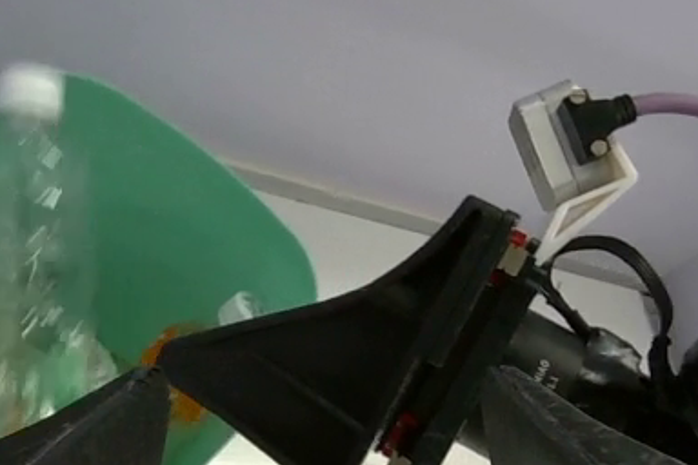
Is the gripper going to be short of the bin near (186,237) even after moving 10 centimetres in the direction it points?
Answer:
yes
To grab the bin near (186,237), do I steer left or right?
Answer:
left
